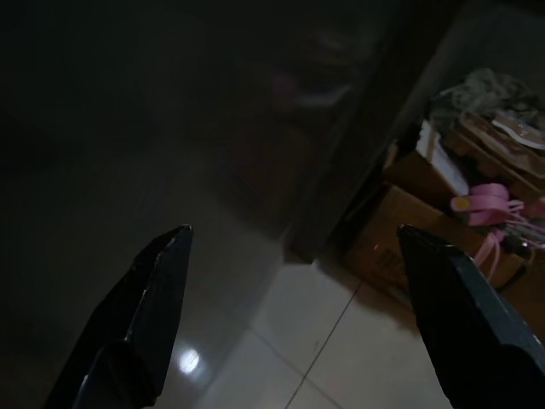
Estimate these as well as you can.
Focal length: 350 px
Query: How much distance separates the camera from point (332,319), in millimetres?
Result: 884 mm.
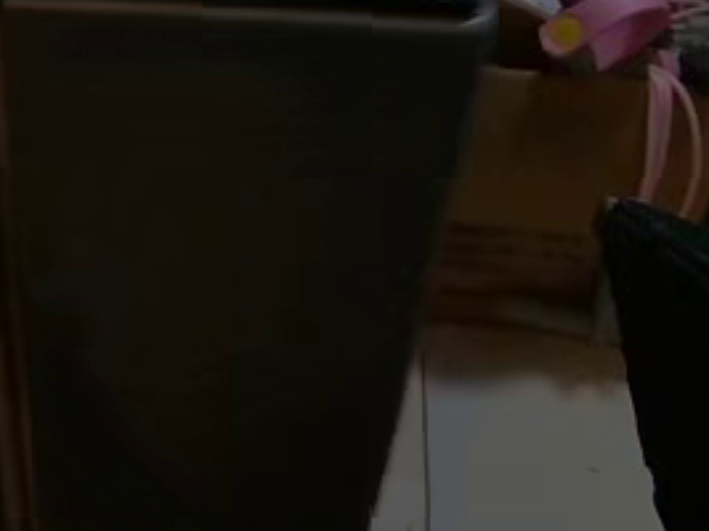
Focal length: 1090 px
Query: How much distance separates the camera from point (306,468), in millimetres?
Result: 147 mm.
